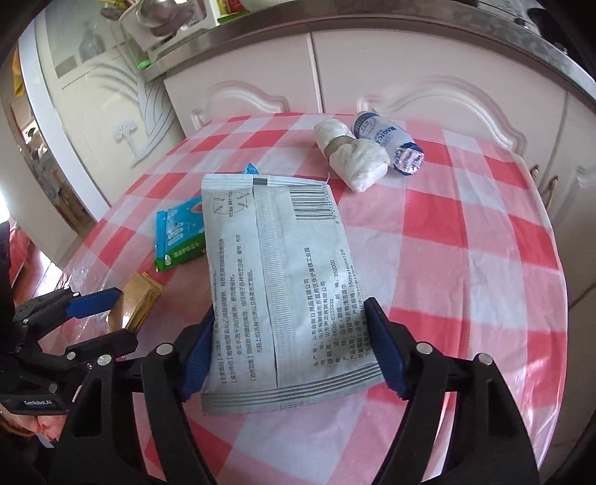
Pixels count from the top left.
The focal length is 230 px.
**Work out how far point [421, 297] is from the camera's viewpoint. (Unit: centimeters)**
12.4 centimeters

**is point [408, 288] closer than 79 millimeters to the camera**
Nope

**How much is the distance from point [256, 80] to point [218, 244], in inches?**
14.6 inches

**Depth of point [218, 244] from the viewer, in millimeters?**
111 millimeters

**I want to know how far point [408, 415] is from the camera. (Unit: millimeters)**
43 millimeters

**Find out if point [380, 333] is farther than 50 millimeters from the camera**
Yep

